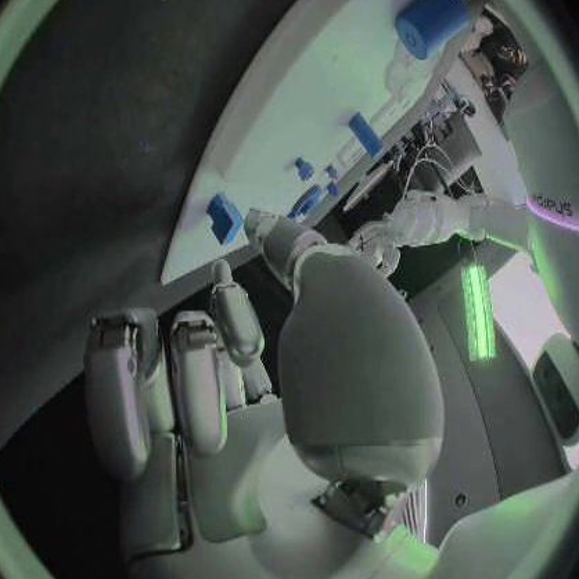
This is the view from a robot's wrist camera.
From where this photo was taken, how far away is the spot at pixel x=263, y=143?
9.9 cm.

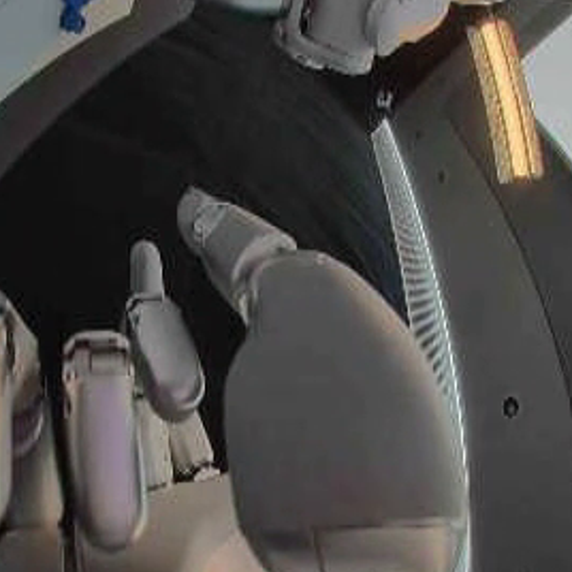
From where this photo was taken, how far away is the spot at pixel x=109, y=26?
28.5 cm.

